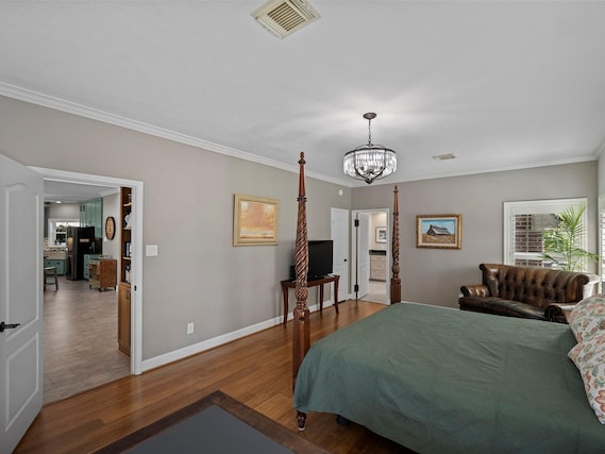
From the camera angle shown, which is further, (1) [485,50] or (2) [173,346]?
(2) [173,346]

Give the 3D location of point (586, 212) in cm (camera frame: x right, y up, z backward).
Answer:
(402, 21, -418)

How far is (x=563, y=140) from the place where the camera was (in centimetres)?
351

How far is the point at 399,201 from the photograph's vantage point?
5.84m

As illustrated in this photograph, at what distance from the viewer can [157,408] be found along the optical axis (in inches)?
98.7

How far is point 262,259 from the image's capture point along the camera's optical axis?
446 cm

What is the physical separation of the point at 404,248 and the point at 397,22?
4.68 metres

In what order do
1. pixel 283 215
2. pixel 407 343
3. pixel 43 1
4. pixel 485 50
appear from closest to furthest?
1. pixel 43 1
2. pixel 485 50
3. pixel 407 343
4. pixel 283 215

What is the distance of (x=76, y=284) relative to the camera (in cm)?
826

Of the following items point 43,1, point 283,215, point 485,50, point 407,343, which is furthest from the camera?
point 283,215

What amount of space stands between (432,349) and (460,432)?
650 mm

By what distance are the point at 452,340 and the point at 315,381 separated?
110 cm

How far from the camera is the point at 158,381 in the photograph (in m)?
2.96

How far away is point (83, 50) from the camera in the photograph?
1867 mm

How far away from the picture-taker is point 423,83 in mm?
2208

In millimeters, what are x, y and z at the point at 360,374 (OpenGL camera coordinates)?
(375, -946, -1914)

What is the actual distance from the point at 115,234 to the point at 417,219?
7104mm

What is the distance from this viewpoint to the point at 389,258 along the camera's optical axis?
6.00m

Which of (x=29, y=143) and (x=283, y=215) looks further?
(x=283, y=215)

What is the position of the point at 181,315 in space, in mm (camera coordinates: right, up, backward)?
(-1388, -1012, -3464)

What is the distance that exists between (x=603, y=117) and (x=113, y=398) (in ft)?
17.0

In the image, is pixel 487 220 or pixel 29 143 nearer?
pixel 29 143

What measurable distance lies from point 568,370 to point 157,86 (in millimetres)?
3311
